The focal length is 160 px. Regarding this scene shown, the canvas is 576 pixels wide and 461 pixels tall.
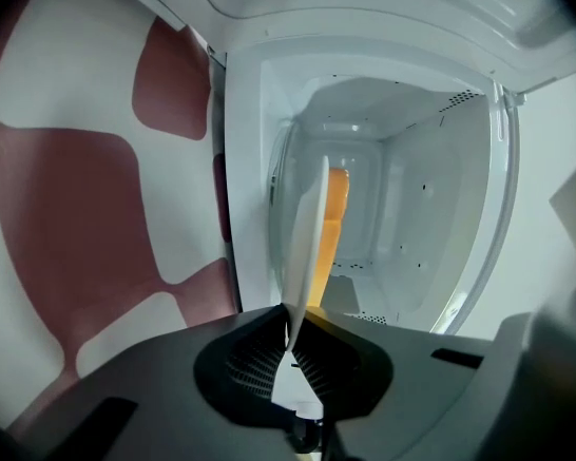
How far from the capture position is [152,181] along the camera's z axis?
0.207ft

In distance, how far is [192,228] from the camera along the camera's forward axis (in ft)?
0.309

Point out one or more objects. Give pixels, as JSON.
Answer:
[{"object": "orange-yellow food", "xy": [333, 232]}, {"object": "plate", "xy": [307, 252]}]

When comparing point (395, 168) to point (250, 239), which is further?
point (395, 168)

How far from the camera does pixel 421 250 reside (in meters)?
0.197

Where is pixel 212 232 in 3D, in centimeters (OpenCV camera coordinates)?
(-5.7, 0.2, 11.4)

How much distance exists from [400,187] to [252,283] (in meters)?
0.294

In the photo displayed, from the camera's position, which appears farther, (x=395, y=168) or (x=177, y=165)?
(x=395, y=168)

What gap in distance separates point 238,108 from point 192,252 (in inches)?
4.12

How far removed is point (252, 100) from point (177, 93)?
4.9 cm

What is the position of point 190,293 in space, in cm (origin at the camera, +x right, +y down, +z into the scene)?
(-6.5, 4.2, 9.3)

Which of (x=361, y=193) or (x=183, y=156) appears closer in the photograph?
(x=183, y=156)

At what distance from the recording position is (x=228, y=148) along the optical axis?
103 millimetres

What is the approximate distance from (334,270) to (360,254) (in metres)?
0.087

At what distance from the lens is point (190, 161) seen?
0.085 metres

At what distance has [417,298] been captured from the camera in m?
0.176

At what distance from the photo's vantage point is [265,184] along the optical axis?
0.116m

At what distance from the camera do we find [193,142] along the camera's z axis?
86 millimetres
